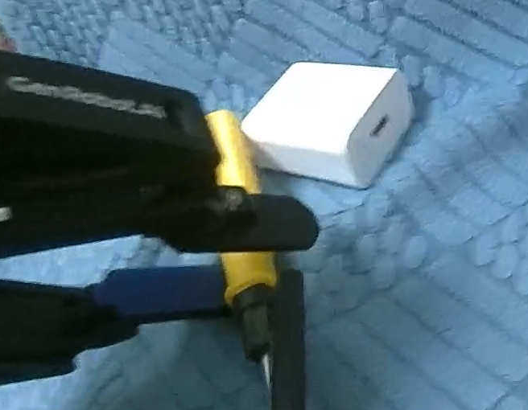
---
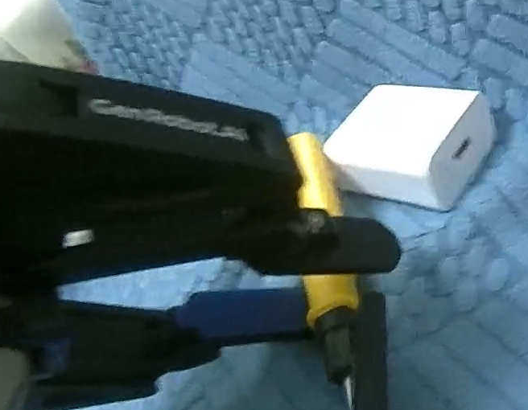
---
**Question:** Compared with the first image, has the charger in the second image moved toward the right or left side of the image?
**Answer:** Right

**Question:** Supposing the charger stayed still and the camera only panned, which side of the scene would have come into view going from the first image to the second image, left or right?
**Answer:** Left

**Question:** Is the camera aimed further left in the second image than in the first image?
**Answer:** Yes

